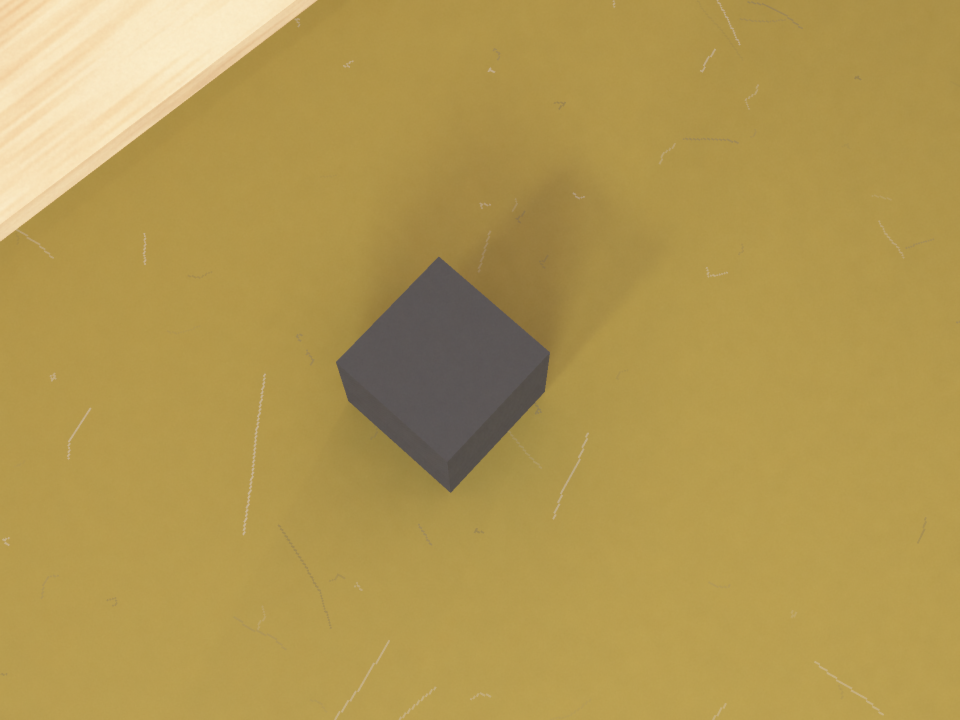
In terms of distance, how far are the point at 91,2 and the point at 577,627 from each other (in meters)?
0.160

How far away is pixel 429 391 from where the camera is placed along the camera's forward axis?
28.7 cm

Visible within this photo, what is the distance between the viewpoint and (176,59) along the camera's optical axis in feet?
1.077

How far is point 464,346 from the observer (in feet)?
0.949

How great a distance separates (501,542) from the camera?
30.7 cm

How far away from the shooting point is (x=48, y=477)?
310 millimetres

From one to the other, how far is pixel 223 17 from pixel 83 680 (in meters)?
0.134

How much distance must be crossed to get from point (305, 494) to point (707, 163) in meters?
0.104

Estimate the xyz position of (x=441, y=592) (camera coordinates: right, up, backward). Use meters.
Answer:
(-0.007, -0.043, -0.304)

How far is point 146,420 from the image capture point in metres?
0.313

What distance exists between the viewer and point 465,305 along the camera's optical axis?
11.47 inches

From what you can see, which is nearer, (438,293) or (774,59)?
(438,293)

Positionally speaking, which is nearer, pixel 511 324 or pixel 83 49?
pixel 511 324

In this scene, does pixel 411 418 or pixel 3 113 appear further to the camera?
pixel 3 113

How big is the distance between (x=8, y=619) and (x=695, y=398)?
136mm

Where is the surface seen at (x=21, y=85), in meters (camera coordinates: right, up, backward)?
(-0.092, 0.055, -0.327)

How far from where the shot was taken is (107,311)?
32.0 centimetres
